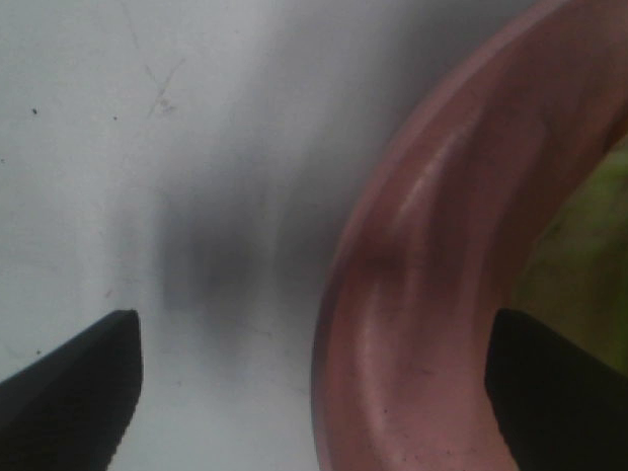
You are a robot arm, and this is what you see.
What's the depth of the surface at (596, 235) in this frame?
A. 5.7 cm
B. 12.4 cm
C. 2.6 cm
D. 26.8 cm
B
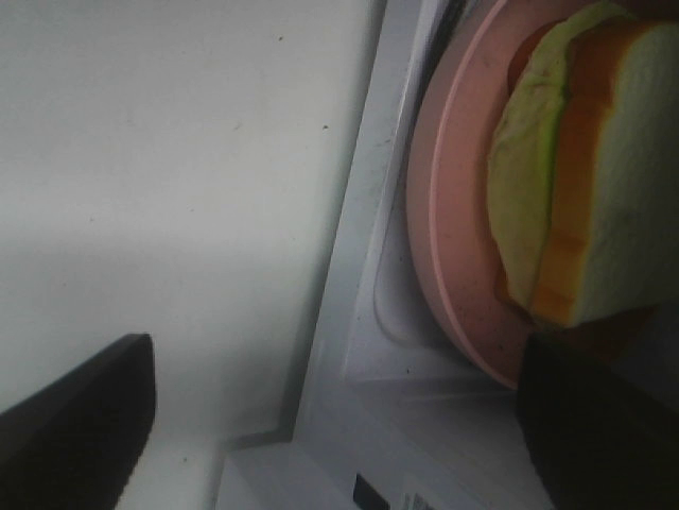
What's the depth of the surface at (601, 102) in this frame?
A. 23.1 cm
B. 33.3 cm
A
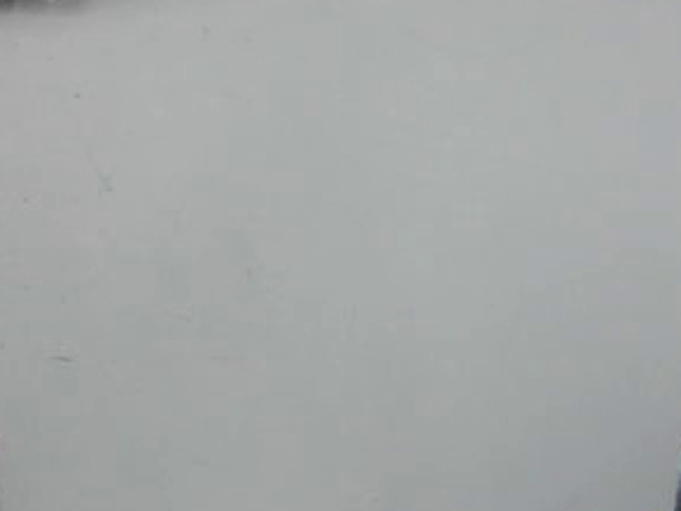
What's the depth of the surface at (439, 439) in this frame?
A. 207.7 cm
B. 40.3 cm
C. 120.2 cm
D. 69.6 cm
B
